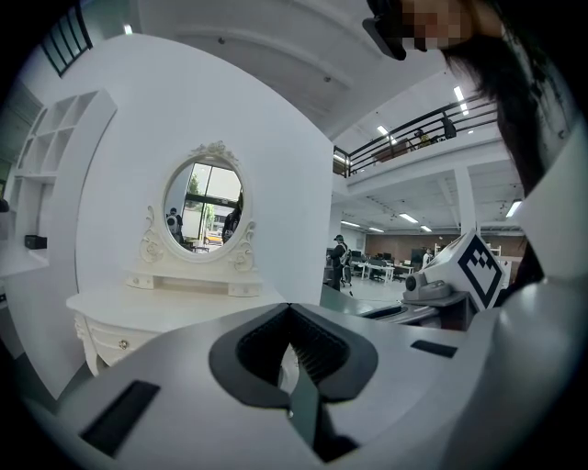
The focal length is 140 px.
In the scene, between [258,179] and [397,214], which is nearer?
[258,179]

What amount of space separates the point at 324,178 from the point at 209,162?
32.45 inches

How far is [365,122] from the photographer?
358.6 cm

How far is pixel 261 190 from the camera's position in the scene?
0.83m

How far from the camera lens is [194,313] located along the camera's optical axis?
1.392 ft

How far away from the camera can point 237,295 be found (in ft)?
2.12

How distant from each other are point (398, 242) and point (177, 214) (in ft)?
20.88

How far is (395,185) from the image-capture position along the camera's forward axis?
7.746ft

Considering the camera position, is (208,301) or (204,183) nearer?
(208,301)

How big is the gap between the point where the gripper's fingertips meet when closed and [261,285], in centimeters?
65.3

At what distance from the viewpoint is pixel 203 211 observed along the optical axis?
0.71 metres

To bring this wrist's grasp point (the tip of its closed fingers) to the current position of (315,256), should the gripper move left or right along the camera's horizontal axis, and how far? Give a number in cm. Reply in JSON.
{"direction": "right", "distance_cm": 17.1}

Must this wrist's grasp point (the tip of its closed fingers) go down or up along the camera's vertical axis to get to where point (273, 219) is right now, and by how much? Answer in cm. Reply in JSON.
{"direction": "up", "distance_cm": 14.8}

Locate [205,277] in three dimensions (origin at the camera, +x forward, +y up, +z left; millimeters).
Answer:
(606, -213, 426)

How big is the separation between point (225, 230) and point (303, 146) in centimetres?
83.5

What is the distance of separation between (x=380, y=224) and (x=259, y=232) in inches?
203.83

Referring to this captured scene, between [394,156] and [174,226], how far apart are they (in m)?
3.61

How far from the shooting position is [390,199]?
3353 mm

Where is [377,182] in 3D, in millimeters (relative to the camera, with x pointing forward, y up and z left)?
(2669, 1166, -1896)

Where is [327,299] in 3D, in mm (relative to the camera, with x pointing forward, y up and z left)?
(2664, -1350, -748)

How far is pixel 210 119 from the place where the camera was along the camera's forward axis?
66.3cm

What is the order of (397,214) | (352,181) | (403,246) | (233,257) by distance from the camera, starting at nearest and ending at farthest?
(233,257), (352,181), (397,214), (403,246)

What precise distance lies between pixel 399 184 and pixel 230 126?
3.02 metres

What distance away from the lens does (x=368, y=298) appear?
304.1 cm

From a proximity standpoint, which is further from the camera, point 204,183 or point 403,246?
point 403,246

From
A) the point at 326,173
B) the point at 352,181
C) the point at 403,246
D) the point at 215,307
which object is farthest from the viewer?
the point at 403,246

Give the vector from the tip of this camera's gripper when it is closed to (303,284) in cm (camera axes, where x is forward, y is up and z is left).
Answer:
(85.6, -30.5, -8.0)
